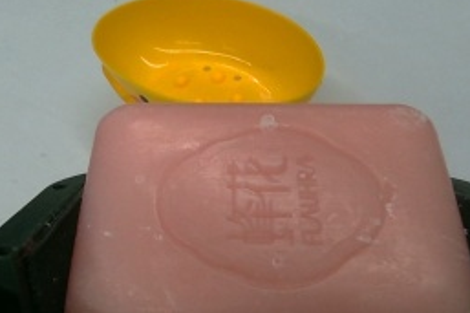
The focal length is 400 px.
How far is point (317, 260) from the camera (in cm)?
7.2
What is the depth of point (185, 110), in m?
0.089
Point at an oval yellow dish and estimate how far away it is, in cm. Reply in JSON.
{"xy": [191, 48], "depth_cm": 23.7}
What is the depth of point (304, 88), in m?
0.190
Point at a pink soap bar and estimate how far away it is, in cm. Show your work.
Location: (271, 246)
Edges: (79, 230), (461, 230)
Size in the image = 461 - 79 = 382 px
True size ≈ 7.4 cm
Depth = focal length × true size / size in the image = 400 × 7.4 / 382 = 7.7 cm
